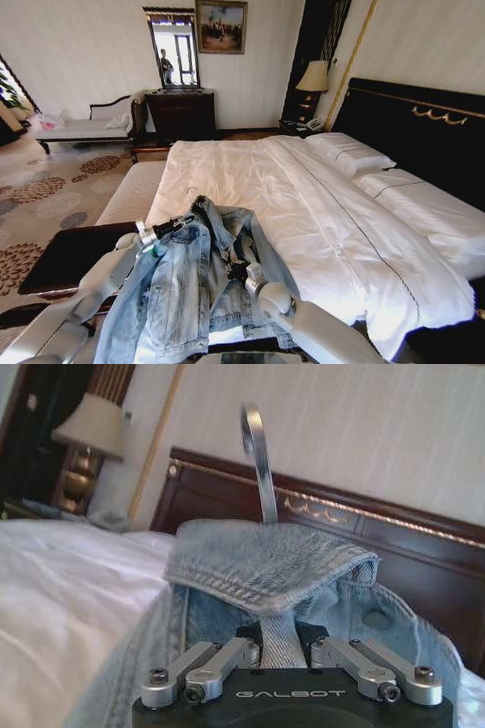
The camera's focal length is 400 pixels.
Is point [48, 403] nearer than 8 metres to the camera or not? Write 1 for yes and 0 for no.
1
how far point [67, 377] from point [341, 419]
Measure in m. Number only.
2.45
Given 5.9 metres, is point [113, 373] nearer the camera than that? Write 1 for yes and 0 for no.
1
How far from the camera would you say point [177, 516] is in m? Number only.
2.39
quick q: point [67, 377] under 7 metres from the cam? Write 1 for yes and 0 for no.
1
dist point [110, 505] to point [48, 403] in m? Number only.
1.33
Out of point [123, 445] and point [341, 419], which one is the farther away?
point [123, 445]
